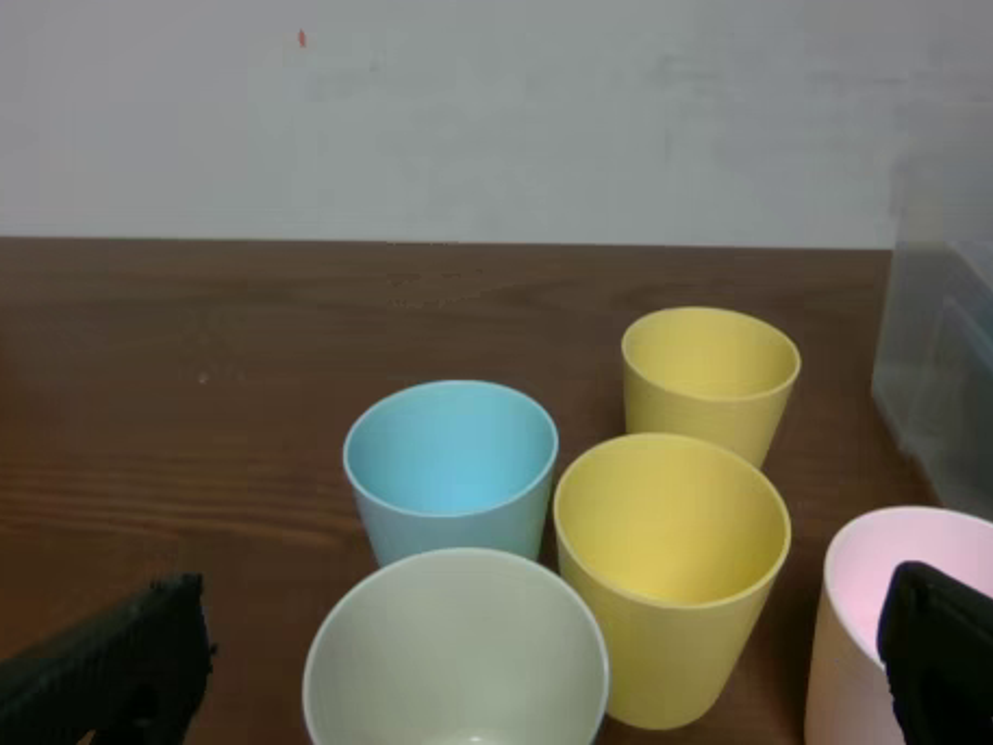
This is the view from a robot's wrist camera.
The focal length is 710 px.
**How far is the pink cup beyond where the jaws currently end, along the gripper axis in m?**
0.101 metres

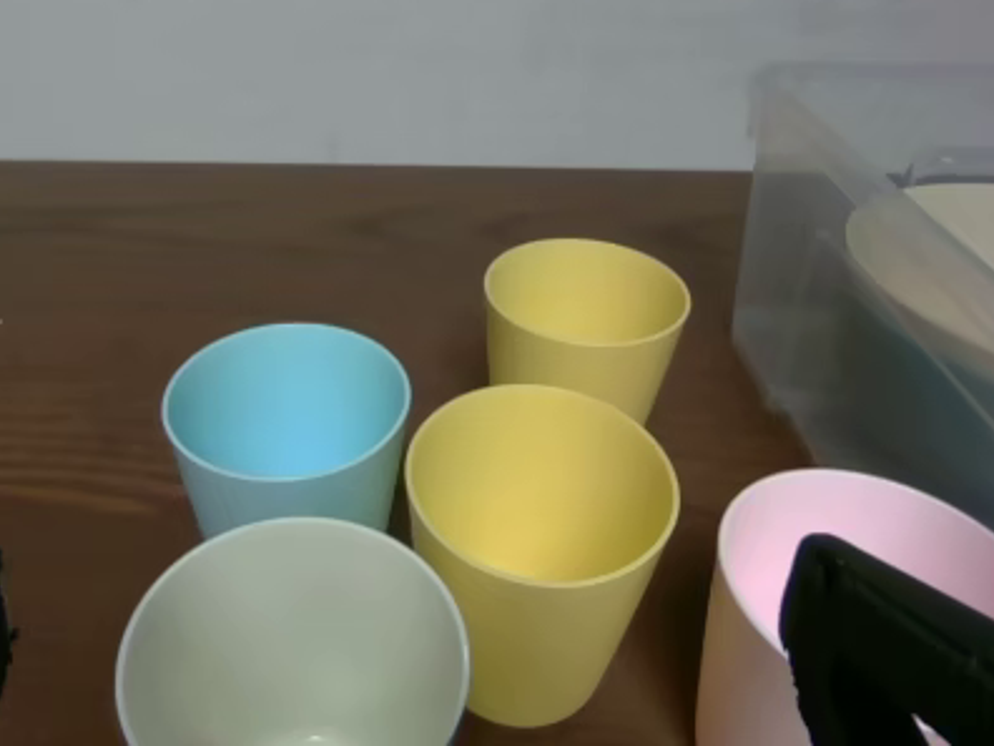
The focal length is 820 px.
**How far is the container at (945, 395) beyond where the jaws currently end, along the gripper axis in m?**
0.134 metres

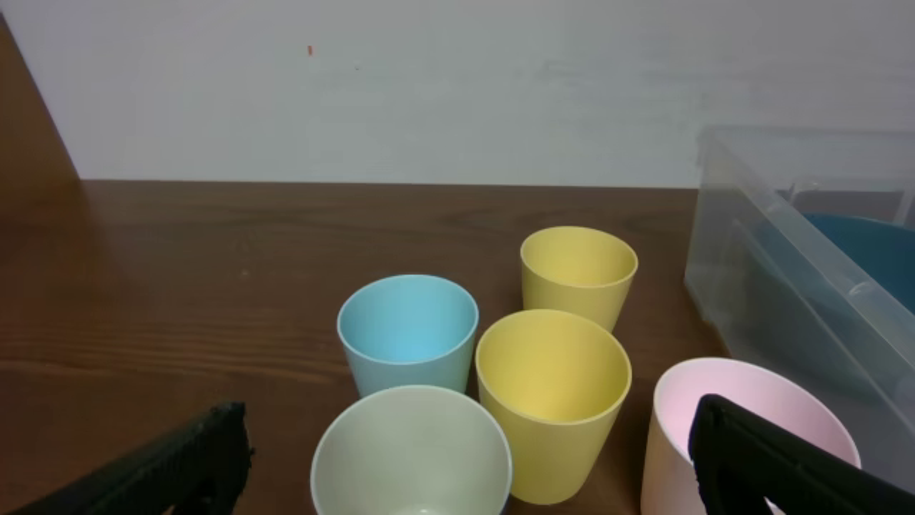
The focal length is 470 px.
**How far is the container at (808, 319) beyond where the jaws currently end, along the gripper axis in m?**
0.114 metres

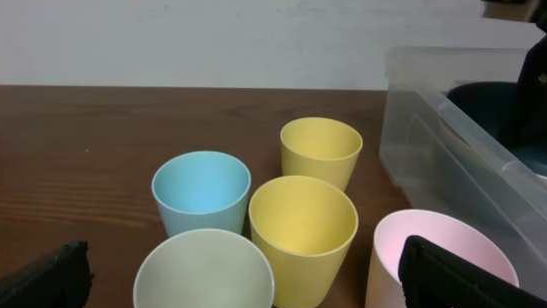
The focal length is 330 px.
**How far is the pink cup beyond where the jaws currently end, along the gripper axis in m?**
0.105 metres

